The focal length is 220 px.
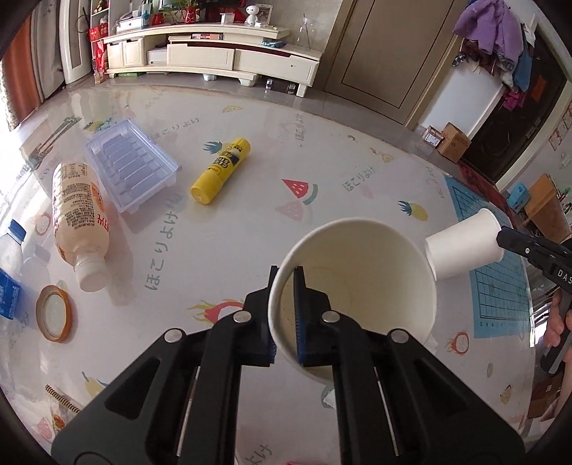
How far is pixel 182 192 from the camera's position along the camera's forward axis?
0.223 m

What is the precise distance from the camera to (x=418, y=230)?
0.902 feet

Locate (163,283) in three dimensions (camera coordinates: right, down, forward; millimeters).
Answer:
(-109, 53, 167)

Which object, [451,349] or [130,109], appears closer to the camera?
[451,349]

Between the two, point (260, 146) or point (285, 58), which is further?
point (285, 58)

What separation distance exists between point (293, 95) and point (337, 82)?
0.415 m

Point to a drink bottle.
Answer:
(77, 222)

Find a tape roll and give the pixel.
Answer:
(53, 316)

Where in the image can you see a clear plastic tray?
(131, 165)

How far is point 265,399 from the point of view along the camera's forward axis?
134 millimetres

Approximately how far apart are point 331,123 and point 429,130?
1.710 m

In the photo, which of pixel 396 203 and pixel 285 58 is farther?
pixel 285 58

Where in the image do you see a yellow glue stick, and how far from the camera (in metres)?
[222, 170], 0.222 metres

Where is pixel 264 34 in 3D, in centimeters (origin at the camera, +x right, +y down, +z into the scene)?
(-14.3, -117.1, 98.7)

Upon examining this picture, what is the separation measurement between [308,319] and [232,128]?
303 mm

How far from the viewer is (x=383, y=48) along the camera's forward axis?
1129mm

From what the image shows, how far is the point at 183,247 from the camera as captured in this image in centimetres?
19.0

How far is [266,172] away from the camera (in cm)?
26.6

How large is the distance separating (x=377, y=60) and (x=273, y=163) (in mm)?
1641

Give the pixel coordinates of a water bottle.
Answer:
(13, 246)

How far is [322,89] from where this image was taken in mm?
1535

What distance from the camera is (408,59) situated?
3.710 ft
